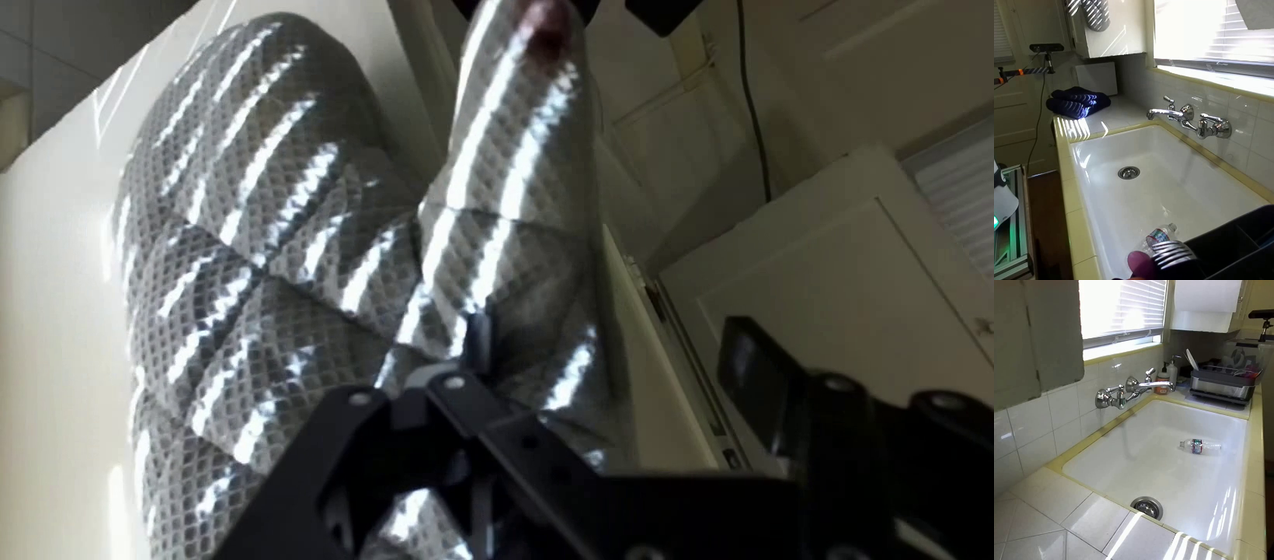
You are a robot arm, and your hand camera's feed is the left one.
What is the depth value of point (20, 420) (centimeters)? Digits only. 31.4
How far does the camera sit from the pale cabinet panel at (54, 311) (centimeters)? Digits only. 32.3
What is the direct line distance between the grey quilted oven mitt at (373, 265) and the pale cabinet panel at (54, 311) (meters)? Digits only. 0.267
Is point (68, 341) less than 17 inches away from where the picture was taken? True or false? true
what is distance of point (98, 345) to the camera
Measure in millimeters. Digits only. 297
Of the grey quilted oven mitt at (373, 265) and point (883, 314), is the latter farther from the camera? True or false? true
